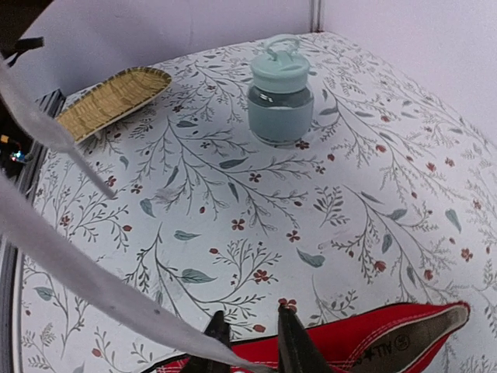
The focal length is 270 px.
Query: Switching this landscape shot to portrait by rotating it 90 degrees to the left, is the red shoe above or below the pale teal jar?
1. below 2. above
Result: 2
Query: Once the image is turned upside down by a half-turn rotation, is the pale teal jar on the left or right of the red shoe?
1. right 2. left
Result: 1
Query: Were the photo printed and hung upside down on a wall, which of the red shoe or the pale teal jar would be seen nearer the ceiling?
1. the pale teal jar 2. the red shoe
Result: 2
